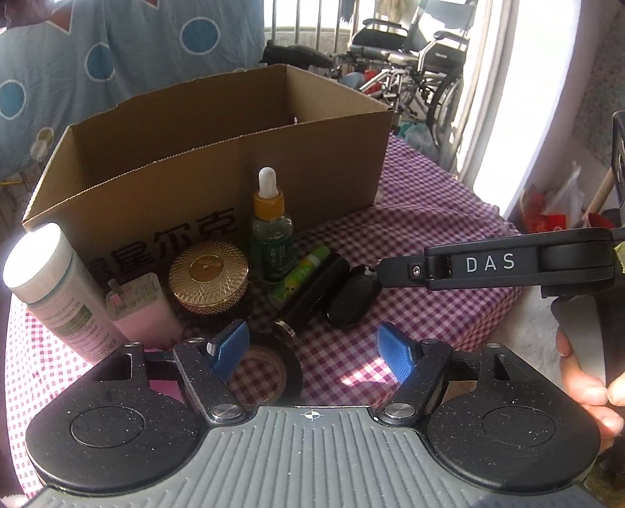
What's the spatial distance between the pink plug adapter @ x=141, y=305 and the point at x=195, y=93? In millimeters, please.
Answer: Around 270 mm.
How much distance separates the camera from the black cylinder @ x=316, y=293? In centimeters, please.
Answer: Approximately 20 cm.
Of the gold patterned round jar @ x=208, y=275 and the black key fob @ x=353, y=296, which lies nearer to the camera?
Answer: The gold patterned round jar, it seems.
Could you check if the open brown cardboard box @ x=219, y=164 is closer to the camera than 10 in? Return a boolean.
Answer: true
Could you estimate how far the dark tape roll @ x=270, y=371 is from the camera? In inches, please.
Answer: Maybe 7 in.
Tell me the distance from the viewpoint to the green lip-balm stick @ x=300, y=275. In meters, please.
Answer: It's about 0.22 m away.
